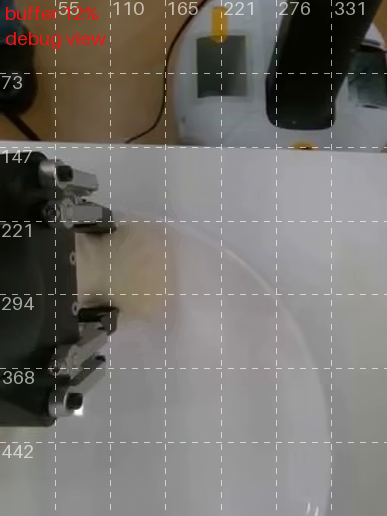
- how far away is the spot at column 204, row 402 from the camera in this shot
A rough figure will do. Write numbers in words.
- twenty-five centimetres
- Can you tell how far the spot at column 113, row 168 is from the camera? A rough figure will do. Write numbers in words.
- twenty-six centimetres
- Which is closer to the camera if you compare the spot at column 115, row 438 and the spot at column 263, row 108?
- the spot at column 115, row 438
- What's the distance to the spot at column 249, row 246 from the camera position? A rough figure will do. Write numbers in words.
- twenty-seven centimetres
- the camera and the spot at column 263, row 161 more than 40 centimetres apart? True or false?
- false
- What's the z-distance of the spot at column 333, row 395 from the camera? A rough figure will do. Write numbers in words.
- twenty-seven centimetres
